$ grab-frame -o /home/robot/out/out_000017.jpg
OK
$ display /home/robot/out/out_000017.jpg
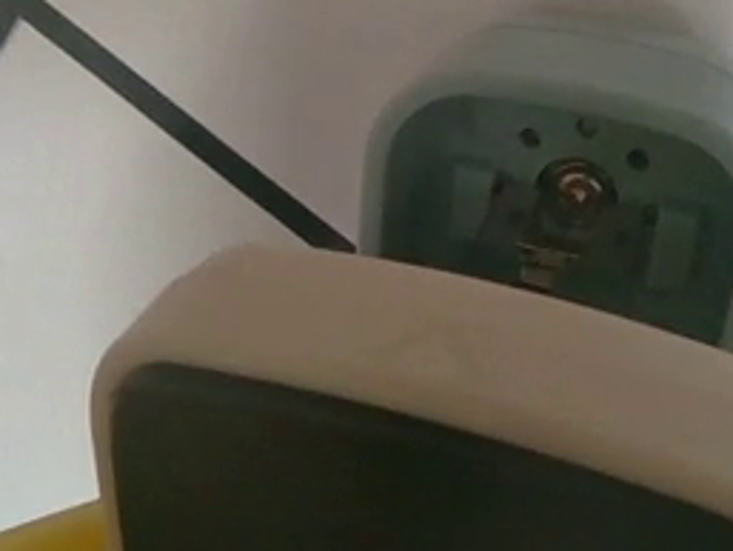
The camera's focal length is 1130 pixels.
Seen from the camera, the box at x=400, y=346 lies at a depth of 61 mm.
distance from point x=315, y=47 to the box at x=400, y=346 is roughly 73 mm
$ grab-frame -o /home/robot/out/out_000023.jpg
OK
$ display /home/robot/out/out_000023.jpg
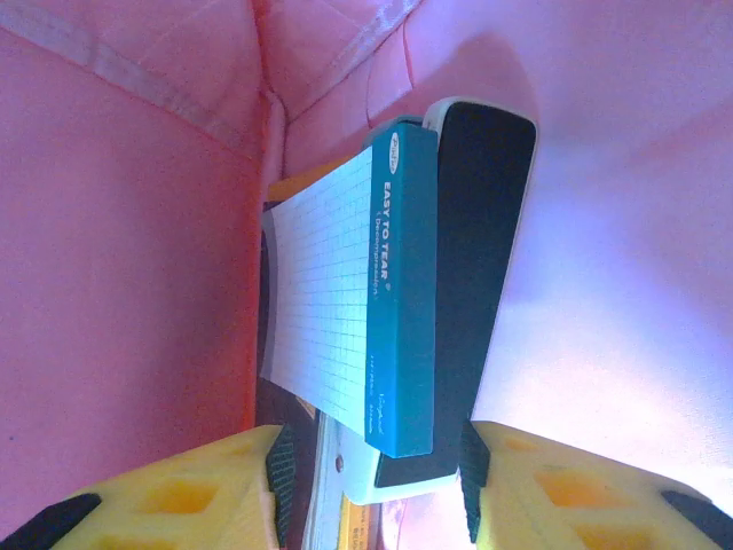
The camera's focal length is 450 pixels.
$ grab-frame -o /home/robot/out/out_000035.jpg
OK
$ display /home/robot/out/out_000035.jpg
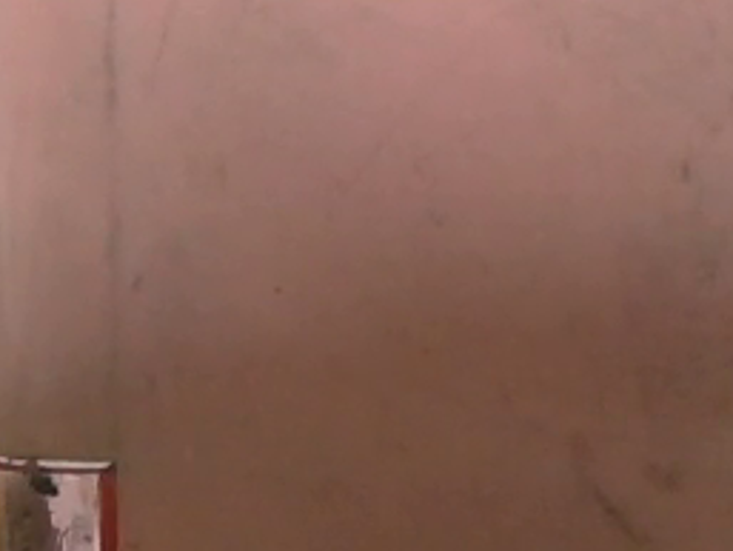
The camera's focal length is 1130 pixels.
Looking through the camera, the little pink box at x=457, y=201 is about 69 mm away.
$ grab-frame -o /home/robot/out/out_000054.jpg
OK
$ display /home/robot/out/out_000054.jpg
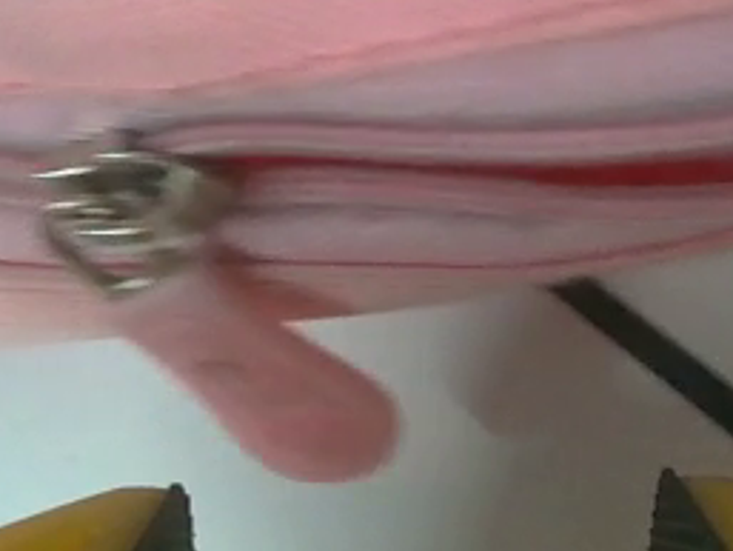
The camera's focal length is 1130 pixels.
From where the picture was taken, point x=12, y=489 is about 145 mm away.
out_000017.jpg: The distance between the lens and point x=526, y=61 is 108 mm.
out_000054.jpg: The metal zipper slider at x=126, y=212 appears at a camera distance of 95 mm.
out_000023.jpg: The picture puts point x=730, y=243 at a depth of 108 mm.
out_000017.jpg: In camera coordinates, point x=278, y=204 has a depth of 137 mm.
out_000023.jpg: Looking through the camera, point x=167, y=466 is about 71 mm away.
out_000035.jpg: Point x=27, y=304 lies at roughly 73 mm from the camera.
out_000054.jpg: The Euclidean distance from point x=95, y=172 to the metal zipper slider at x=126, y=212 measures 4 mm.
